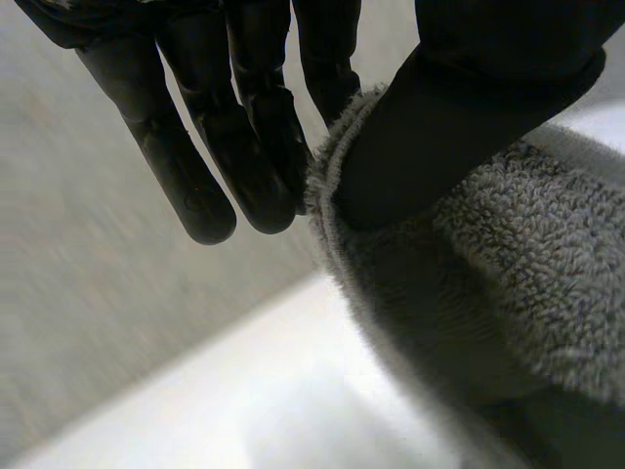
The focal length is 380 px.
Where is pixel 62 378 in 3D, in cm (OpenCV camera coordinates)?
(-35.5, 19.9, 53.6)

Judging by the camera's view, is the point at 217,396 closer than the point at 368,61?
Yes

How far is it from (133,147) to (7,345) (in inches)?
12.37

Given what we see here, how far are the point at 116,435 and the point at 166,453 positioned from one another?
0.398 feet

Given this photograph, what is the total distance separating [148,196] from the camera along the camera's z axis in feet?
1.78

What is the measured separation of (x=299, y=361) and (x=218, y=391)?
104mm

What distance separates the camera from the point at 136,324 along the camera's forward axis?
56.1 centimetres

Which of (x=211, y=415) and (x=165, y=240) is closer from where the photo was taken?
(x=211, y=415)

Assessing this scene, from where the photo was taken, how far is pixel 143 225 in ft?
1.79

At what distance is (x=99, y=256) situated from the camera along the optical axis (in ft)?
1.75

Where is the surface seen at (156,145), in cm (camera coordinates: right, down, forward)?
(-4.7, -2.8, 11.4)

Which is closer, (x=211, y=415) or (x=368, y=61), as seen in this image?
(x=211, y=415)

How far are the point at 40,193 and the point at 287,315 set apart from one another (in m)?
0.36

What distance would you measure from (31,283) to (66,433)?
20.9 cm

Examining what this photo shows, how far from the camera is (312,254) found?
25.46 inches

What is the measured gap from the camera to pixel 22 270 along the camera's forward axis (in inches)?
19.78

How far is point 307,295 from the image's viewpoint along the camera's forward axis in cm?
56.8

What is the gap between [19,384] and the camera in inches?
20.40

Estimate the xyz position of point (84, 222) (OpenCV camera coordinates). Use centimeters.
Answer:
(-31.2, -2.1, 51.8)

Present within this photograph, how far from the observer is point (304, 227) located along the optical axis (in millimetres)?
635

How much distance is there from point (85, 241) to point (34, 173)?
0.10 metres
